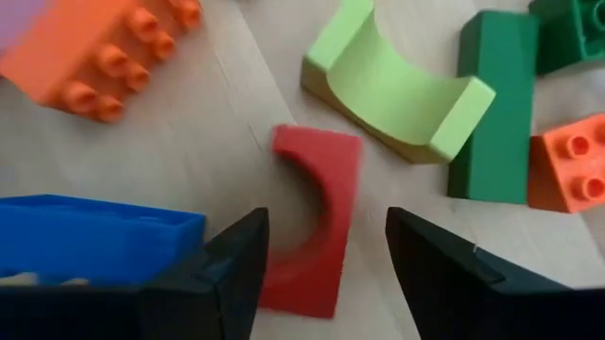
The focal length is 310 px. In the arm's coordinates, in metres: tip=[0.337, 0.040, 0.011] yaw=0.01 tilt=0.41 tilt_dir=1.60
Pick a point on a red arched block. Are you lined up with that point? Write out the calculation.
Red arched block: at (301, 284)
Spot straight below the gripper: (333, 223)
Offset right in the image: about -0.011 m
Offset up in the image: about -0.019 m
Image right, in the arm's axes = (cos(yaw), sin(yaw)) = (cos(0.01), sin(0.01)) = (1.000, 0.010)
Image up, in the arm's axes = (-sin(yaw), cos(yaw)) = (-0.010, 1.000)
Move = offset right * image right + offset up * image up = -0.011 * (1.000, 0.010) + (-0.019) * (-0.010, 1.000) = (-0.011, -0.019) m
Goal = tip + move = (0.337, 0.040) + (-0.011, -0.019) = (0.326, 0.021) m
Length of the move = sqrt((-0.011)^2 + (-0.019)^2) = 0.022 m
Lined up (within 0.02 m)? 0.022 >= 0.02, so no
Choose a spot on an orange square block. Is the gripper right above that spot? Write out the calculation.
Orange square block: at (565, 180)
Spot straight below the gripper: (333, 223)
Offset right in the image: about 0.087 m
Offset up in the image: about 0.015 m
Image right, in the arm's axes = (cos(yaw), sin(yaw)) = (cos(0.01), sin(0.01)) = (1.000, 0.010)
Image up, in the arm's axes = (-sin(yaw), cos(yaw)) = (-0.010, 1.000)
Move = offset right * image right + offset up * image up = 0.087 * (1.000, 0.010) + 0.015 * (-0.010, 1.000) = (0.087, 0.016) m
Goal = tip + move = (0.337, 0.040) + (0.087, 0.016) = (0.424, 0.056) m
Length of the move = sqrt(0.087^2 + 0.016^2) = 0.088 m
Lined up (within 0.02 m)? 0.088 >= 0.02, so no
